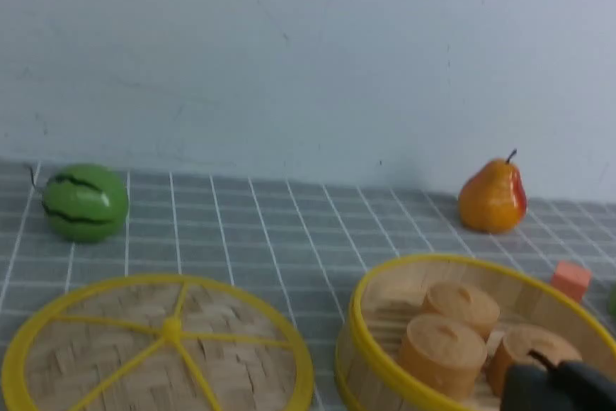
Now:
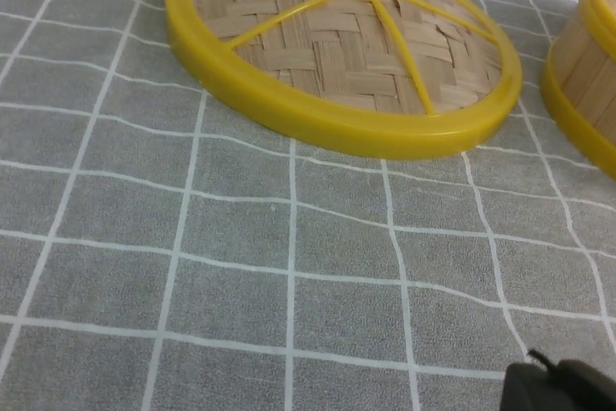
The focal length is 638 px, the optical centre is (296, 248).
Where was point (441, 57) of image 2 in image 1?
[242, 387]
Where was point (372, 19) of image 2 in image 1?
[181, 368]
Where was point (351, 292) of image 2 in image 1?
out of view
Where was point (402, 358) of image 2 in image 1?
out of view
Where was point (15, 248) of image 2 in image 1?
out of view
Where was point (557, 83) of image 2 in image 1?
[342, 375]
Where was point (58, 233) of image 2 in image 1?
out of view
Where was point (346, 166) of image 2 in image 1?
out of view
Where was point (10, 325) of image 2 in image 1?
out of view
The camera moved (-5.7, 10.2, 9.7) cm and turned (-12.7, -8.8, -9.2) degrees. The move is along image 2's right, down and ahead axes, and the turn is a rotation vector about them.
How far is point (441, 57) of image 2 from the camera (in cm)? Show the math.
In image 1: (242, 387)
Lens distortion: small
Corrected for the turn = (242, 387) rotated by (12.7, 8.8, 9.2) degrees = (330, 241)
Shift in y = 241 - 57 = 184 px
Pixels from centre = 241 - 248 = -7 px
Depth = (focal length × move down - pixels from centre × move ahead) / shift = (638 × 10.2 - (-7) × 9.7) / 184 = (6507.6 - (-67.9)) / 184 = 6575.5 / 184 = 35.7 cm
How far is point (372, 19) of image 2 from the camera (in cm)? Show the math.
In image 1: (181, 368)
Lens distortion: small
Corrected for the turn = (181, 368) rotated by (12.7, 8.8, 9.2) degrees = (275, 213)
Shift in y = 213 - 19 = 194 px
Pixels from centre = 213 - 248 = -35 px
Depth = (focal length × move down - pixels from centre × move ahead) / shift = (638 × 10.2 - (-35) × 9.7) / 194 = (6507.6 - (-339.5)) / 194 = 6847.1 / 194 = 35.3 cm
